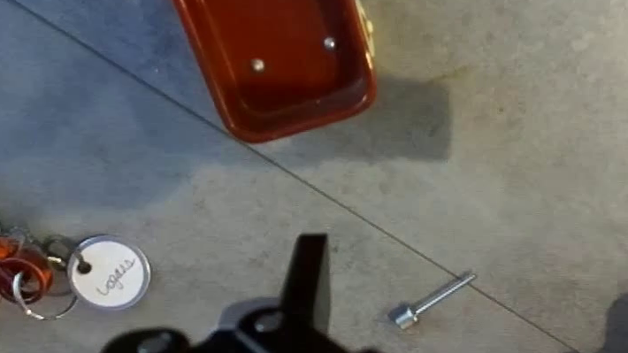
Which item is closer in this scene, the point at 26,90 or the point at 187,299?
the point at 26,90

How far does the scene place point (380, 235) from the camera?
10.22 inches

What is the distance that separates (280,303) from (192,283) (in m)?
0.157

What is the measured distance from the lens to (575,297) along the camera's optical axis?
0.261m

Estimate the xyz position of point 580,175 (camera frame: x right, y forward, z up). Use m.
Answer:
(0.103, 0.242, 0.000)

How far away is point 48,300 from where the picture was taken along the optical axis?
0.924ft

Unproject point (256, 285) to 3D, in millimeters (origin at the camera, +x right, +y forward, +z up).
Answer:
(-23, 273, -45)

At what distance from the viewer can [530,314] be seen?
26.6cm

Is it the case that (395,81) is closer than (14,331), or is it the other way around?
(395,81)

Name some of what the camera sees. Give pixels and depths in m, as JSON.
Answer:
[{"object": "silver pin", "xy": [434, 299], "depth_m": 0.266}]

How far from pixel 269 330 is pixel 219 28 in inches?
4.87

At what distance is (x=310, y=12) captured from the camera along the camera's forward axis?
0.206 m

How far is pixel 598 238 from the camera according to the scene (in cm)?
25.0

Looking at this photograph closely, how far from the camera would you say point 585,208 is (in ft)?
0.808

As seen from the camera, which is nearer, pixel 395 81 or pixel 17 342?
pixel 395 81

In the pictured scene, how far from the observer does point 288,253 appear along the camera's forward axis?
0.267 m

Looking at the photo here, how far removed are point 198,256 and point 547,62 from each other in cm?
15.7

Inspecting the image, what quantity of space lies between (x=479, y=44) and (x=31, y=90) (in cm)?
16.5
